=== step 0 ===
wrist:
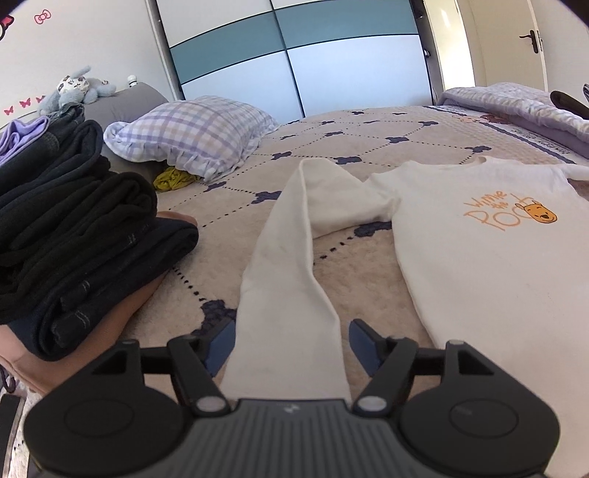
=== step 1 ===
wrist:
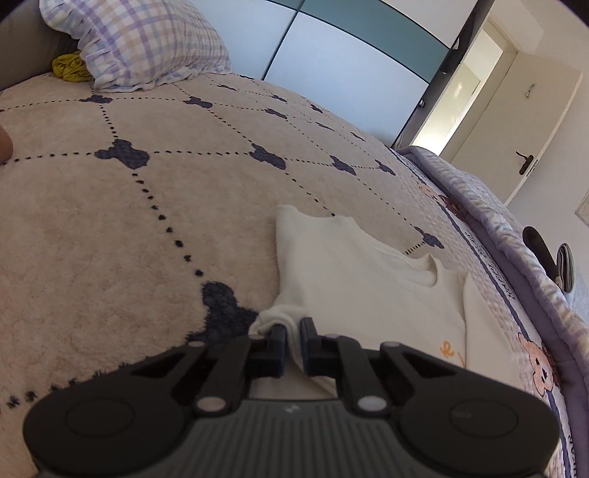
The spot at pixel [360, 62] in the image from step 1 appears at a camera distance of 121 cm.
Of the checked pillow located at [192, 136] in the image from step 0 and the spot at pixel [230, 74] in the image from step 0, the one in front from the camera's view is the checked pillow located at [192, 136] in the image from step 0.
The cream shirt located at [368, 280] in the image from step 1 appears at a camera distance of 23 cm.
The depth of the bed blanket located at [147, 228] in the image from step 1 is 18 cm.
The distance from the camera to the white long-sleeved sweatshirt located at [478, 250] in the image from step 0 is 22 cm.
